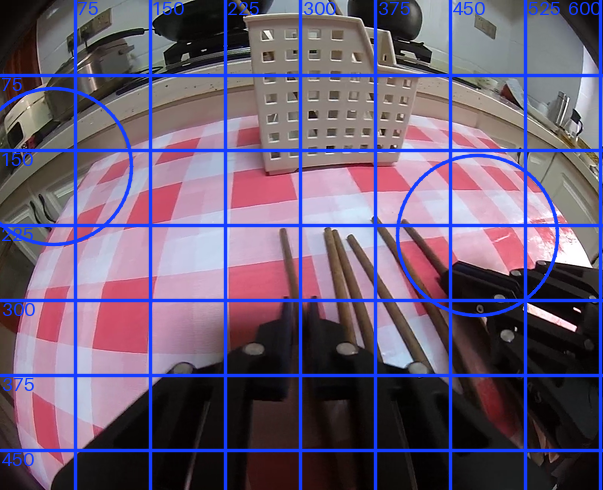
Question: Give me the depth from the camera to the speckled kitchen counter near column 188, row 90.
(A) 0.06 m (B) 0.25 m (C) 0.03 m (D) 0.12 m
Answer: (B)

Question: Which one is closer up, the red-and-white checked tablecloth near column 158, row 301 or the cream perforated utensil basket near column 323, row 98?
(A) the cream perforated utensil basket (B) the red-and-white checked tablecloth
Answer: (B)

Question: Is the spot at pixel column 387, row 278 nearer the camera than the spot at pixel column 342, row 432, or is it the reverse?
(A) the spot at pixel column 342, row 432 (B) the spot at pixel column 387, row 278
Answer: (A)

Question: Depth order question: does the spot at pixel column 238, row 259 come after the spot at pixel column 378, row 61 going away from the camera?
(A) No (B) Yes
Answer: (A)

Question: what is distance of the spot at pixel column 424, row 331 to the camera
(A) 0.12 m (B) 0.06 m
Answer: (A)

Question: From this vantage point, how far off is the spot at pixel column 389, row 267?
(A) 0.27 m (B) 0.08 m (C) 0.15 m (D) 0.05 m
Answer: (C)

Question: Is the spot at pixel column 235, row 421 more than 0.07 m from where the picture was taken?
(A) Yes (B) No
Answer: (B)

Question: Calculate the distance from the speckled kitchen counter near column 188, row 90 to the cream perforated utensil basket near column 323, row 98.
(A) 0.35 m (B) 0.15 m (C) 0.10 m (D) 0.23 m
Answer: (D)

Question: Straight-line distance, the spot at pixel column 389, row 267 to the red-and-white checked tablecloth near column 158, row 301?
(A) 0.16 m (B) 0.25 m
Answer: (A)

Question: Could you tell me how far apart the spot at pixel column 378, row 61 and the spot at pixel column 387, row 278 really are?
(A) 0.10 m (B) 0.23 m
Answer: (B)

